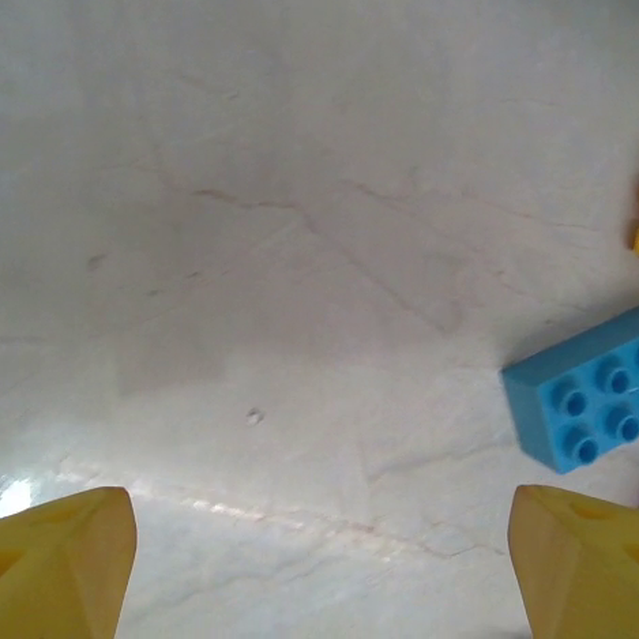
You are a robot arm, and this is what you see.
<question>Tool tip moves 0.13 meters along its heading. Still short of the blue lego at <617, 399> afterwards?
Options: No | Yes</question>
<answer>No</answer>
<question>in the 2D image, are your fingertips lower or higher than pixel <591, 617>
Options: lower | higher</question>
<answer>higher</answer>
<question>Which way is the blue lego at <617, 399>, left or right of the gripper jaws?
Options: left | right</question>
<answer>right</answer>
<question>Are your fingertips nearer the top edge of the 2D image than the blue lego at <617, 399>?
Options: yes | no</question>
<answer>no</answer>
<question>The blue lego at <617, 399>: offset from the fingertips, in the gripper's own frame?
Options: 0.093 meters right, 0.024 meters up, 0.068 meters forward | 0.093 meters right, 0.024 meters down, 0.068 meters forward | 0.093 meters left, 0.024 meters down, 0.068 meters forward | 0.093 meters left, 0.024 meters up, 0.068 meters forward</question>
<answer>0.093 meters right, 0.024 meters down, 0.068 meters forward</answer>
